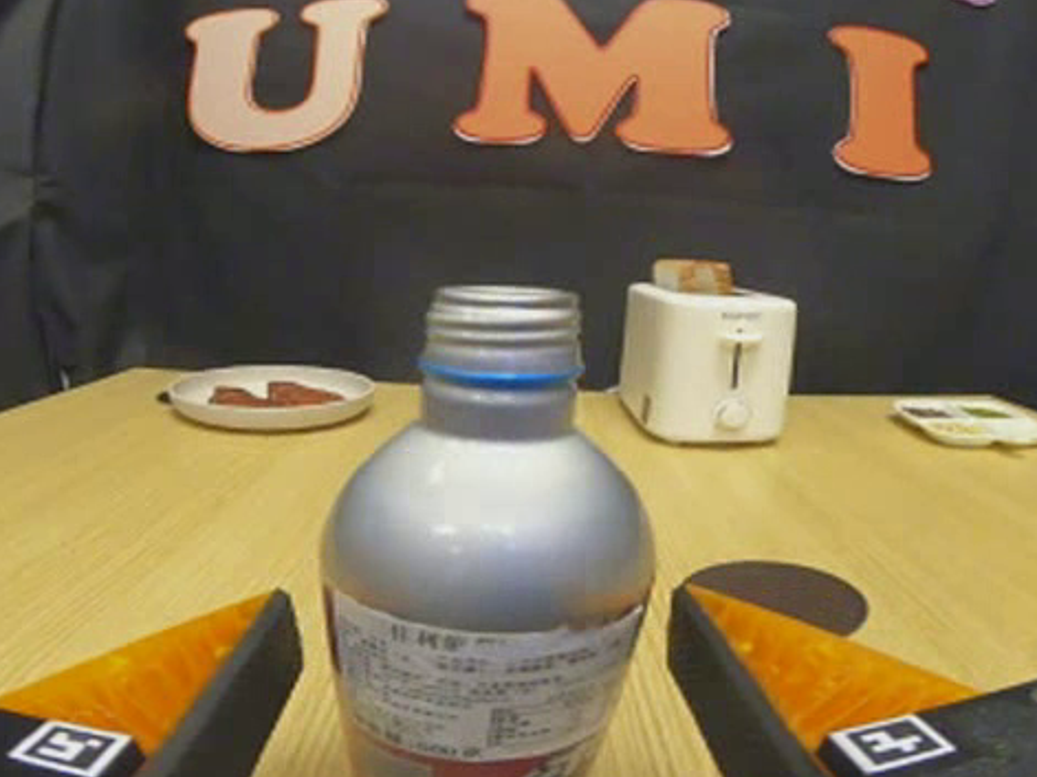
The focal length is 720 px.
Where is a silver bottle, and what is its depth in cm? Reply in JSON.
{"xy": [489, 573], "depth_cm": 11.9}
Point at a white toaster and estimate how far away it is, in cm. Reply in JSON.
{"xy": [710, 359], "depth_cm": 53.1}
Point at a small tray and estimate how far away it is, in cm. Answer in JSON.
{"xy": [972, 423], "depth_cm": 55.4}
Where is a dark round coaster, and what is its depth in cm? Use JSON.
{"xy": [787, 593], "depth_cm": 29.7}
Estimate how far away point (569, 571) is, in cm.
12.1
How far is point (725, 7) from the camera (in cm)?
73.4
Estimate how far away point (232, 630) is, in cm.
12.8
